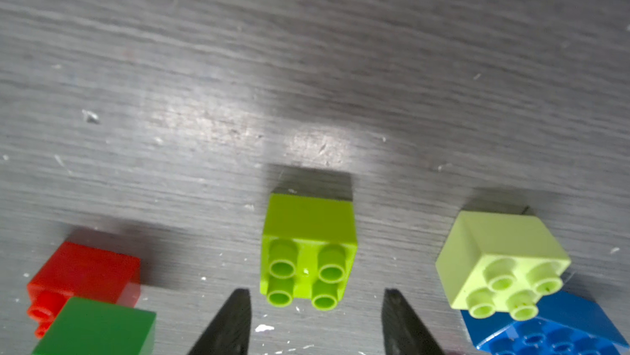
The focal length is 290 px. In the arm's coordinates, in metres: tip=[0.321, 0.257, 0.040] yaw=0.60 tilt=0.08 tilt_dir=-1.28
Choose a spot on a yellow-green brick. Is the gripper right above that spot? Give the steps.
Yellow-green brick: at (309, 249)
Where the gripper would land: (326, 288)
Offset right in the picture ~ -0.005 m
Offset up in the picture ~ 0.016 m
Picture right, in the arm's axes = (cos(yaw), sin(yaw)) = (cos(0.60), sin(0.60)) = (0.825, 0.565)
Picture up, in the arm's axes = (-sin(yaw), cos(yaw)) = (-0.565, 0.825)
Move = offset right * picture right + offset up * picture up = -0.005 * (0.825, 0.565) + 0.016 * (-0.565, 0.825) = (-0.013, 0.010) m
Goal = tip + move = (0.321, 0.257) + (-0.013, 0.010) = (0.308, 0.267) m
Length of the move = sqrt((-0.013)**2 + 0.010**2) = 0.016 m
Lined up (within 0.02 m)? 0.016 < 0.02, so yes
